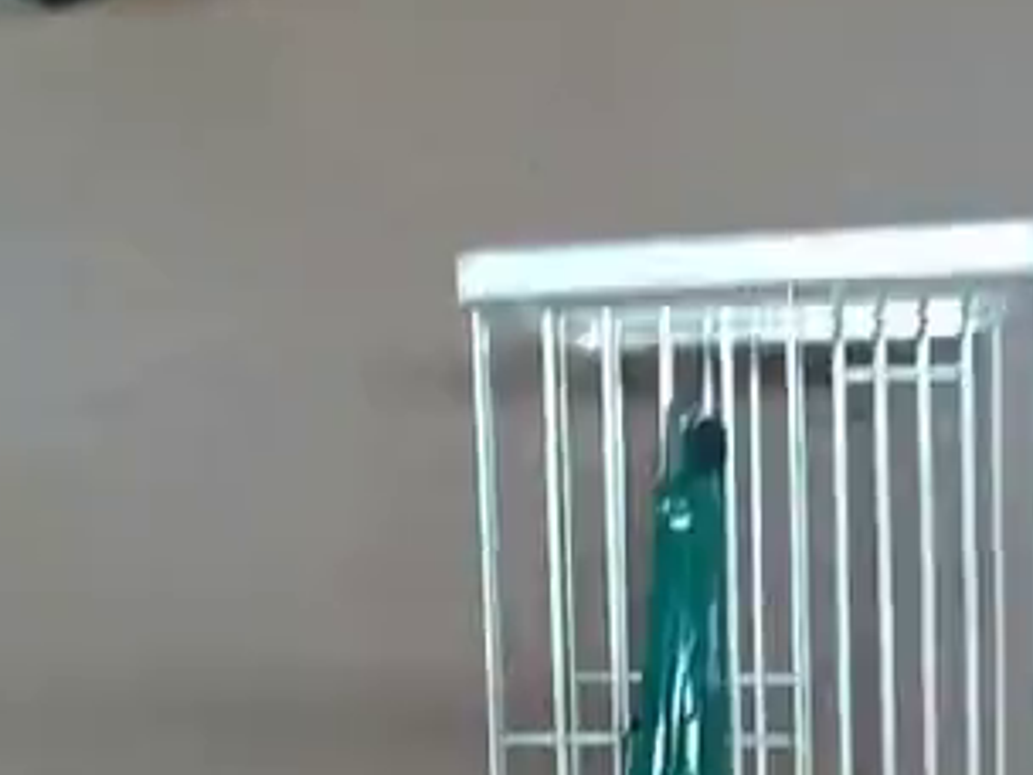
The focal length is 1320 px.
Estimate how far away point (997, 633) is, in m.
0.554
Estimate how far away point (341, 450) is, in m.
0.584
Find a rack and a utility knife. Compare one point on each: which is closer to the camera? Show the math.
Rack: at (1017, 616), depth ≈ 55.4 cm
Utility knife: at (684, 684), depth ≈ 43.8 cm
Comparison: 43.8 < 55.4
Answer: utility knife
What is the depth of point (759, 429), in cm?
56.1
